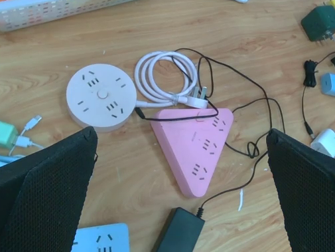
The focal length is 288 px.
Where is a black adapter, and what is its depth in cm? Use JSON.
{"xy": [178, 232], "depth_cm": 37.5}
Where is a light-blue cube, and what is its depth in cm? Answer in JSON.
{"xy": [334, 84], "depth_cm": 57.8}
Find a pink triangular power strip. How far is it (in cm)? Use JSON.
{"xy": [196, 139], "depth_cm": 42.7}
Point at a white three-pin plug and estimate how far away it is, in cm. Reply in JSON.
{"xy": [196, 97], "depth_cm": 46.7}
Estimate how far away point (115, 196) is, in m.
0.398
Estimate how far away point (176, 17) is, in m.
0.554
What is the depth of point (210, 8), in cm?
59.1
